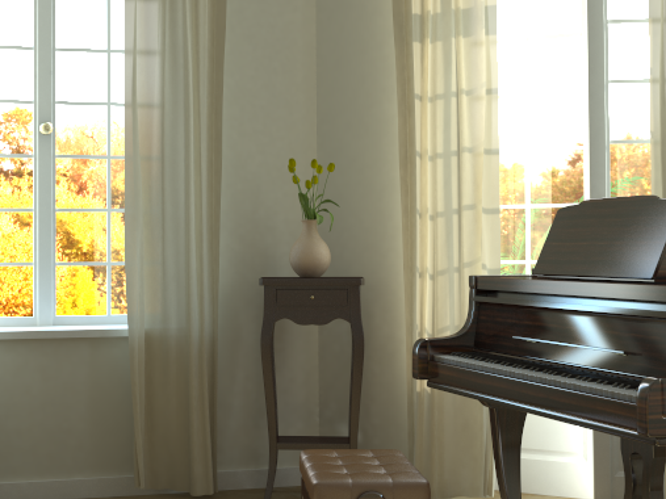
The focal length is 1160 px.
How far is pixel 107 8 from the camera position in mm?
6230

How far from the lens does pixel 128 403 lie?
596 centimetres

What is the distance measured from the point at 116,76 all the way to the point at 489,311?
2.69 m

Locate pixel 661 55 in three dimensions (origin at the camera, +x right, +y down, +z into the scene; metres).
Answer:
(1.45, -0.87, 5.36)

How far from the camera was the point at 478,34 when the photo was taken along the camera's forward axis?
5819 millimetres

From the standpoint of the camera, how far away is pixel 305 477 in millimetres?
3819

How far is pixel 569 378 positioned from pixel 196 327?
8.25 ft

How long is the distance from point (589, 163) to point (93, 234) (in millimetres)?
2575

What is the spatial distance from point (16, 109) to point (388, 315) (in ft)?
7.39

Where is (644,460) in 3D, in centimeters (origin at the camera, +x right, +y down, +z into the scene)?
(105, 71, 411)

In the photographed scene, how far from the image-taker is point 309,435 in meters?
6.31

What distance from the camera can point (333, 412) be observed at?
6295 mm

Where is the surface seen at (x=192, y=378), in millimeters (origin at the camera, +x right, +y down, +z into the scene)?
(-709, 653, 5851)

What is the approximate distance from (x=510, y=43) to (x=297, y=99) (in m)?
1.15

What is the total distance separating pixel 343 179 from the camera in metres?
6.27

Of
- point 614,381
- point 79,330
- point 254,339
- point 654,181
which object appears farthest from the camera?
point 254,339

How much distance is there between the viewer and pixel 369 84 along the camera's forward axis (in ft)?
20.3

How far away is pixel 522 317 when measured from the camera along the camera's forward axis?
14.4 ft

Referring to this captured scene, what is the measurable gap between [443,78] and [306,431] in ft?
6.58

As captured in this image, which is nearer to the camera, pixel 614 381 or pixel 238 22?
pixel 614 381

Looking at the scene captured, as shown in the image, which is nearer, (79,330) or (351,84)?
(79,330)

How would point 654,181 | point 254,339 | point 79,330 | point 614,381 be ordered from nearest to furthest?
1. point 614,381
2. point 654,181
3. point 79,330
4. point 254,339

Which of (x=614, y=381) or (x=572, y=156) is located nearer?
(x=614, y=381)
